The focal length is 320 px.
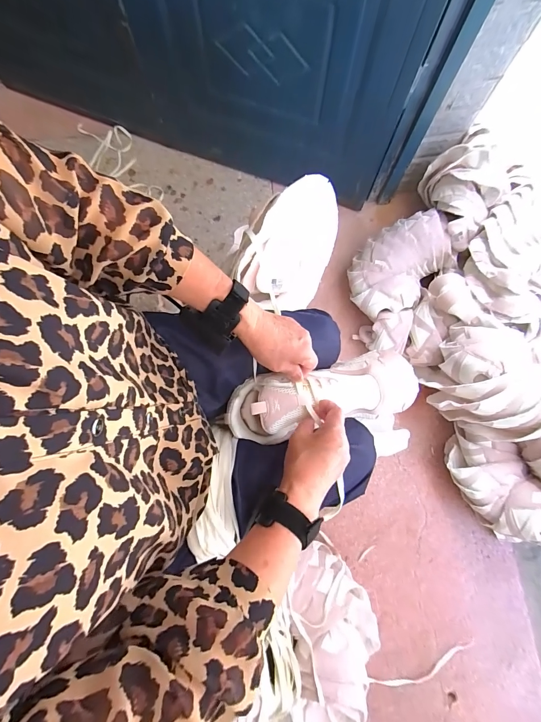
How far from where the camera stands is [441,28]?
1.935ft

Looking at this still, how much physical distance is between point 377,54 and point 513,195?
1.562 ft

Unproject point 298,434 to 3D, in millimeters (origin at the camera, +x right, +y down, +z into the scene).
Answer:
(33, 86, 378)

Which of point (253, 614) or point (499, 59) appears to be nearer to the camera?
point (253, 614)

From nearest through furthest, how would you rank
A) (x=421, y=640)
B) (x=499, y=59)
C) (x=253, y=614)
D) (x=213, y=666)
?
(x=213, y=666), (x=253, y=614), (x=499, y=59), (x=421, y=640)

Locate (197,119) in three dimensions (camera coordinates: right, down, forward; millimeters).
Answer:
(-201, -667, 886)

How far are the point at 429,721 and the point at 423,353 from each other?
84.5 centimetres

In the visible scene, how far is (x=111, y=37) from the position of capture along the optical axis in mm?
765

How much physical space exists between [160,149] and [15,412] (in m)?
1.165

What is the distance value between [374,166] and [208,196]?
496 mm

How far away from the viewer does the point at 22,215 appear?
0.209 meters

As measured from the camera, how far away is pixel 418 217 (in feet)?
2.812

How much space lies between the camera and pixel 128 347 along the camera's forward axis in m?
0.299

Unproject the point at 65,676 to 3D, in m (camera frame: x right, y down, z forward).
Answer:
(-0.129, 0.199, 0.203)

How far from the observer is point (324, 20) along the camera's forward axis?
591 millimetres

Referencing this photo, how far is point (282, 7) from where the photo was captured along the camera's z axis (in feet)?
1.912

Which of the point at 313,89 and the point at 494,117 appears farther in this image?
the point at 494,117

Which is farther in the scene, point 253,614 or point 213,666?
point 253,614

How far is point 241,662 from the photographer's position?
23.5 centimetres

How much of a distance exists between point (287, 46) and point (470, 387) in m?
0.787

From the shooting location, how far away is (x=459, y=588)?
2.587 feet

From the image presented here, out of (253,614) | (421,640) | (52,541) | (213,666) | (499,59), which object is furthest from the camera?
(421,640)

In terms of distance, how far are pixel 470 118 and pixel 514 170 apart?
0.770 feet
